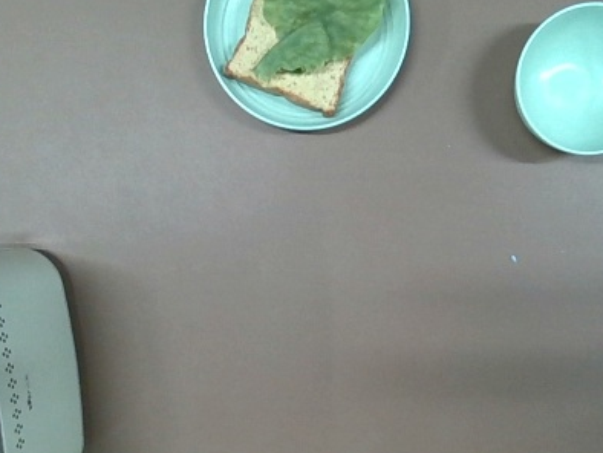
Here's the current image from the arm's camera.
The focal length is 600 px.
Query: Compute the depth of the spot at pixel (205, 270) in camera coordinates.
1) 0.30 meters 2) 0.21 meters 3) 0.43 meters 4) 0.62 meters
Result: 4
Query: Checking: how far is the spot at pixel (91, 167) from my camera right now?
1) 1.19 meters 2) 2.27 meters 3) 0.62 meters
Result: 3
Query: Let me check the distance from the spot at pixel (39, 293) to the spot at pixel (91, 167).
1) 0.30 meters 2) 0.14 meters
Result: 2
Query: At what distance from the camera does the spot at pixel (39, 293) appear?
1) 1.21 meters 2) 0.56 meters 3) 0.82 meters
Result: 2
Query: Q: distance between the spot at pixel (224, 342) and the spot at pixel (124, 447)?
1) 0.07 meters 2) 0.16 meters 3) 0.03 meters 4) 0.02 meters
Result: 2
Query: Please tell me the depth of the spot at pixel (224, 342) as seen from the camera.
1) 0.29 meters 2) 0.13 meters 3) 1.34 meters 4) 0.62 meters
Result: 4
